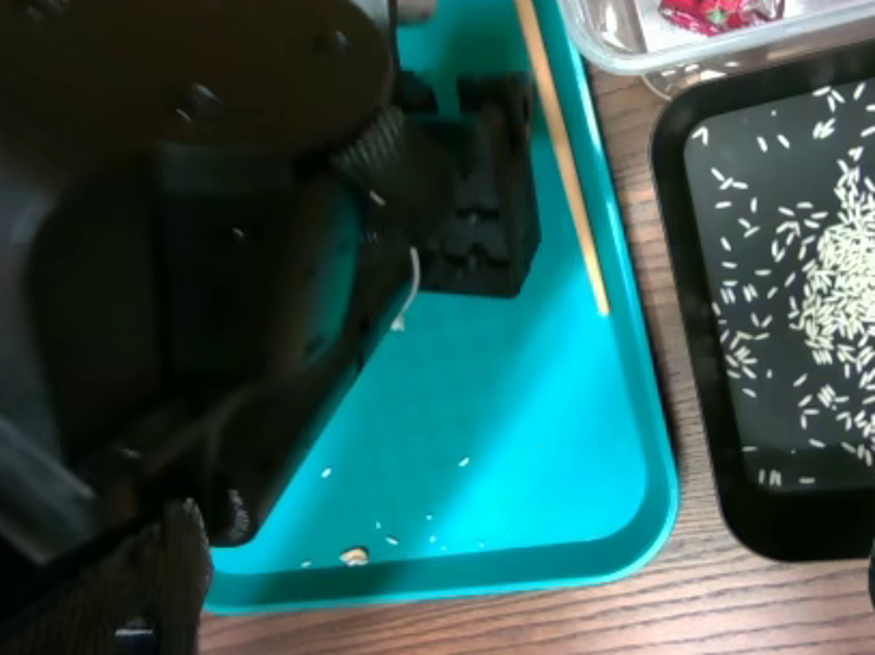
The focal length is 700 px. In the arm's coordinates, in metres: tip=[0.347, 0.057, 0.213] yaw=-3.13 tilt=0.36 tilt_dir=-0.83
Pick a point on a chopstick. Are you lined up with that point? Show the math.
Chopstick: at (549, 99)
Going straight down, the gripper lands at: (658, 285)
Gap right in the picture ≈ -0.049 m
Gap up in the picture ≈ 0.079 m
Picture right, in the arm's axes = (cos(yaw), sin(yaw)) = (cos(-3.13), sin(-3.13)) = (-1.000, -0.012)
Picture up, in the arm's axes = (-sin(yaw), cos(yaw)) = (0.012, -1.000)
Move = gap right × picture right + gap up × picture up = -0.049 × (-1.000, -0.012) + 0.079 × (0.012, -1.000) = (0.050, -0.078) m
New position = tip + move = (0.347, 0.057) + (0.050, -0.078) = (0.397, -0.021) m
Distance to move = √(0.050² + (-0.078)²) = 0.093 m
Lined up (within 0.02 m)? 0.093 ≥ 0.02, so no
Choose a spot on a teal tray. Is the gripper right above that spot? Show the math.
Teal tray: at (510, 385)
Going straight down, the gripper lands at: (658, 285)
Gap right in the picture ≈ -0.067 m
Gap up in the picture ≈ -0.050 m
Picture right, in the arm's axes = (cos(yaw), sin(yaw)) = (cos(-3.13), sin(-3.13)) = (-1.000, -0.012)
Picture up, in the arm's axes = (-sin(yaw), cos(yaw)) = (0.012, -1.000)
Move = gap right × picture right + gap up × picture up = -0.067 × (-1.000, -0.012) + (-0.050) × (0.012, -1.000) = (0.066, 0.051) m
New position = tip + move = (0.347, 0.057) + (0.066, 0.051) = (0.413, 0.108) m
Distance to move = √(0.066² + 0.051²) = 0.083 m
Lined up (within 0.02 m)? 0.083 ≥ 0.02, so no
